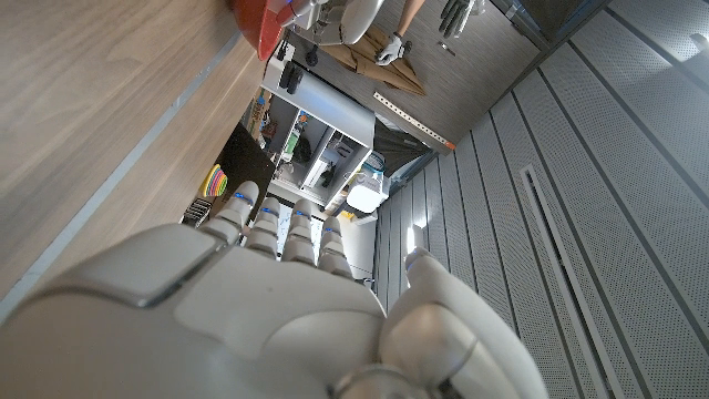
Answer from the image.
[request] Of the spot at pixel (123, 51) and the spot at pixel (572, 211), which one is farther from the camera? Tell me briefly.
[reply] The spot at pixel (572, 211), by depth.
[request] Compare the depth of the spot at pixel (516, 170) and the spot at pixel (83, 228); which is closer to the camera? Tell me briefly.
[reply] Looks like the spot at pixel (83, 228).
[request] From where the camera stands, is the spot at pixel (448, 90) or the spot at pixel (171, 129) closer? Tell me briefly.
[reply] the spot at pixel (171, 129)
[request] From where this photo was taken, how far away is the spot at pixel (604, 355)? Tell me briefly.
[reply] 992 millimetres from the camera.
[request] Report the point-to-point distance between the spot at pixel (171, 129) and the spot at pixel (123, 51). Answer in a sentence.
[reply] The distance is about 131 millimetres.
